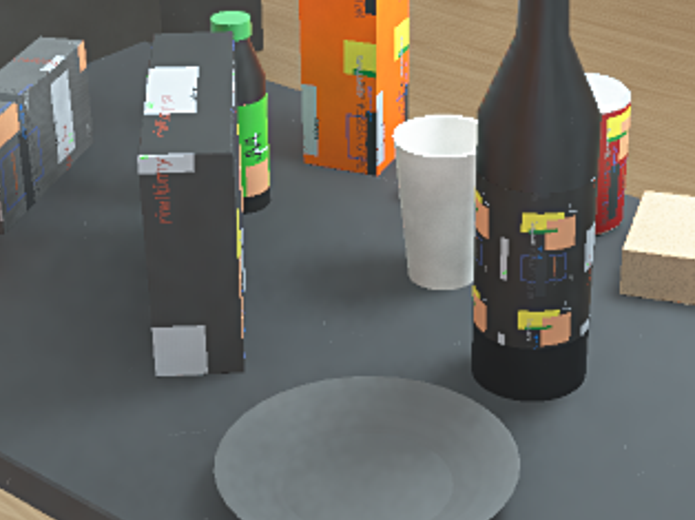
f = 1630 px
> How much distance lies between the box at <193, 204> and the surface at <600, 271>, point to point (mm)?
~336 mm
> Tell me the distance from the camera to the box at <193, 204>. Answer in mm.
~1022 mm
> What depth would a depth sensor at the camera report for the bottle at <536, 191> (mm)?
~975 mm
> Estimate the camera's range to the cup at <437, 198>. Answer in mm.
~1133 mm
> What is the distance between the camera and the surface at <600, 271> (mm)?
~1197 mm
